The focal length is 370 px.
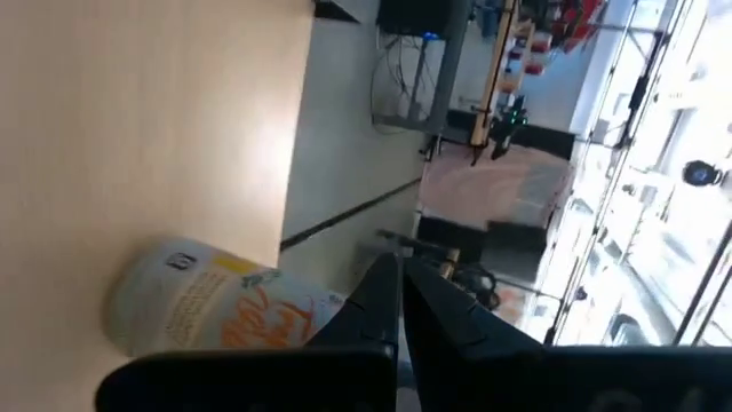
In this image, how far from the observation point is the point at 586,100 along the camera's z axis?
3.80 meters

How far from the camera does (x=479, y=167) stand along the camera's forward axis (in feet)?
14.55

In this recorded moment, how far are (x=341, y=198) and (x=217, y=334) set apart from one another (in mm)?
2720

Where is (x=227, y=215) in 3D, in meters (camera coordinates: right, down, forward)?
(-0.078, 0.005, 0.197)

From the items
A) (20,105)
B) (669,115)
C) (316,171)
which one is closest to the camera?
(20,105)

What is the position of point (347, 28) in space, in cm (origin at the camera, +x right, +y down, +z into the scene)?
(-15.9, -106.9, 221.6)

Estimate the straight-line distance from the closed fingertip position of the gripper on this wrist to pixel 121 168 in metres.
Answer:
0.11

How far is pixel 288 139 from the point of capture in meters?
0.23

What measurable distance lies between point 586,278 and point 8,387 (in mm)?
4974

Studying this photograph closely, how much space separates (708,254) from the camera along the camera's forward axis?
3.03 metres

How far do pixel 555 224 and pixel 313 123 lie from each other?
3322 mm

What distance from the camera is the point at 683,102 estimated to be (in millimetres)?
3468

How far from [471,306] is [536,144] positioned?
4340 millimetres

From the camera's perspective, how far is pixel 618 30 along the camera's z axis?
3.53m

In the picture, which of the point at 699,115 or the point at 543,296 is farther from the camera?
the point at 543,296

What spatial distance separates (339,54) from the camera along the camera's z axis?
221.2cm

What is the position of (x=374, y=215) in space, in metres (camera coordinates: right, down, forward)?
(0.011, 0.096, 3.690)

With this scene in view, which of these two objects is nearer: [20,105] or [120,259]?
[20,105]

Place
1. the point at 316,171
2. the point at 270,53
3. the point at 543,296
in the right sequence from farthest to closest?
the point at 543,296
the point at 316,171
the point at 270,53

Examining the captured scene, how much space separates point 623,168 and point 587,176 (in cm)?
34.9

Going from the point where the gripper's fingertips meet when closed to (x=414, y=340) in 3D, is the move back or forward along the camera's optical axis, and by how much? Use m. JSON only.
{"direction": "back", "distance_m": 0.022}

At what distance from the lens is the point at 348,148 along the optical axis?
8.842 ft

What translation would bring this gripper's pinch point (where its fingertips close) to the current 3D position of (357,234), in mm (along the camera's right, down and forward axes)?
(-157, 236, 3280)

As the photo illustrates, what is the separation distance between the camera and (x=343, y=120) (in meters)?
2.52

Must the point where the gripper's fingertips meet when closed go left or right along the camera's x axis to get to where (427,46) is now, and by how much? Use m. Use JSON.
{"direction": "right", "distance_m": 0.415}

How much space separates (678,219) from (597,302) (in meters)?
1.28

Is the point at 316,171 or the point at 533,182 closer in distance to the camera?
the point at 316,171
